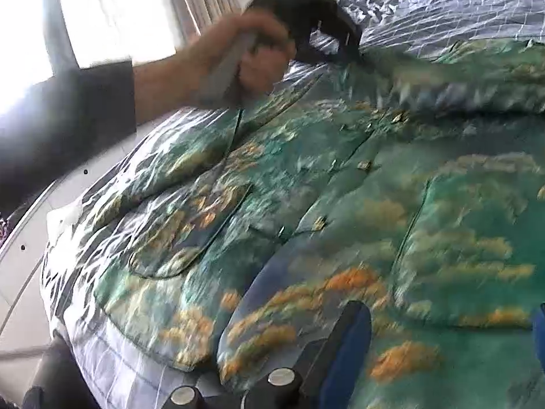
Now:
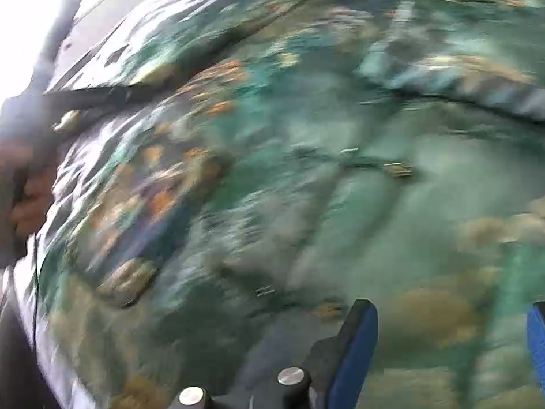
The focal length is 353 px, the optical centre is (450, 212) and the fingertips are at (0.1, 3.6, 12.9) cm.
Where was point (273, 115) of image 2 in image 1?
[283, 161]
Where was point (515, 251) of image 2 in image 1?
[432, 182]
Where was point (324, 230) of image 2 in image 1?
[320, 198]
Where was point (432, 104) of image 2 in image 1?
[386, 130]
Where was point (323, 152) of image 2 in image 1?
[316, 168]
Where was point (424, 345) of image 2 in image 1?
[376, 229]
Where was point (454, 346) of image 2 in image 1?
[394, 229]
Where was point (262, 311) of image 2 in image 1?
[280, 240]
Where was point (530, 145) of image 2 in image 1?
[451, 135]
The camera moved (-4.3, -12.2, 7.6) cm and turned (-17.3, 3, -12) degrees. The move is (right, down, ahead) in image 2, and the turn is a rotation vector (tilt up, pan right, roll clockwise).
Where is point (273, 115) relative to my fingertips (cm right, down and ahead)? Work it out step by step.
Match in image 1: (283, 161)
Lens distortion: large, but it has little effect on this depth
Without the rotation = (283, 161) rotated by (17.3, -3, 12) degrees = (267, -2)
Shift in y = -2 - 115 = -117 px
Pixels from centre = -2 - 212 = -214 px
Depth = (focal length * move down - pixels from centre * move ahead) / shift = (353 * (-12.2) - (-214) * 7.6) / (-117) = (-4306.6 - (-1626.4)) / (-117) = -2680.2 / (-117) = 22.9 cm
Right of the camera ≈ -13.0 cm
Down from the camera ≈ -7.1 cm
Offset = (right, down, depth) - fingertips = (-13.0, -7.1, 22.9) - (0.1, 3.6, 12.9) = (-13.1, -10.7, 10.0) cm
Between the fingers? no
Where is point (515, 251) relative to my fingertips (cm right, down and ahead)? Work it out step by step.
Match in image 1: (432, 182)
Lens distortion: small
Without the rotation = (432, 182) rotated by (17.3, -3, 12) degrees = (430, 63)
Shift in y = 63 - 251 = -188 px
Pixels from centre = 63 - 212 = -149 px
Depth = (focal length * move down - pixels from centre * move ahead) / shift = (353 * (-12.2) - (-149) * 7.6) / (-188) = (-4306.6 - (-1132.4)) / (-188) = -3174.2 / (-188) = 16.9 cm
Right of the camera = (x - centre x) * depth / focal length = (515 - 450) * 16.9 / 353 = 3.1 cm
Down from the camera = (y - centre y) * depth / focal length = (251 - 212) * 16.9 / 353 = 1.9 cm
Offset = (right, down, depth) - fingertips = (3.1, 1.9, 16.9) - (0.1, 3.6, 12.9) = (3.0, -1.7, 4.0) cm
Between the fingers? no
